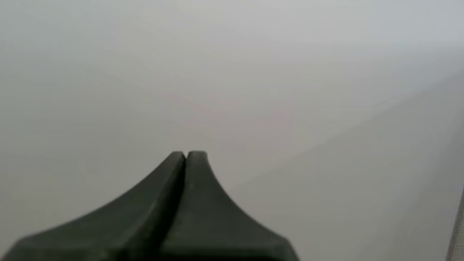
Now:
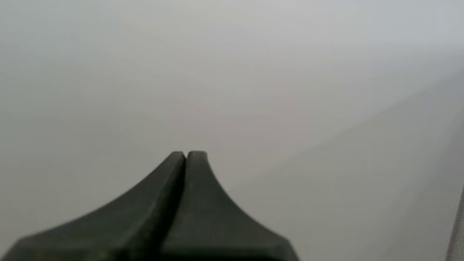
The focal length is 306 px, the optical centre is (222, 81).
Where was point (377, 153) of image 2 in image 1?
[376, 153]
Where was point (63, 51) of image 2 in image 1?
[64, 52]
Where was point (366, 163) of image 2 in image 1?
[366, 164]
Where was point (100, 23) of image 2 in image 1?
[100, 25]
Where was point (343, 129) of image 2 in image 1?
[343, 129]
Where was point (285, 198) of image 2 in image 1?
[285, 198]
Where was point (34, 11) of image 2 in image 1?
[34, 13]
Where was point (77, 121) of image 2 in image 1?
[77, 122]
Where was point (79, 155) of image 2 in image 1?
[80, 156]
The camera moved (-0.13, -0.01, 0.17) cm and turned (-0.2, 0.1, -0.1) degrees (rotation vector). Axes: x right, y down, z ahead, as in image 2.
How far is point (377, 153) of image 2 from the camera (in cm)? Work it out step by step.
In image 1: (376, 153)
Lens distortion: small
Without the rotation = (376, 153) rotated by (0.2, -0.1, 0.1) degrees = (375, 152)
Shift in x = 375 - 377 = -2 px, too small to triangulate
Estimated depth ≈ 44.6 cm
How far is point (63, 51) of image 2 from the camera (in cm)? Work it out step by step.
In image 1: (64, 52)
Lens distortion: small
Without the rotation = (64, 52) rotated by (0.2, -0.1, 0.1) degrees = (63, 51)
Shift in x = 63 - 63 = 0 px, too small to triangulate
Estimated depth ≈ 40.8 cm
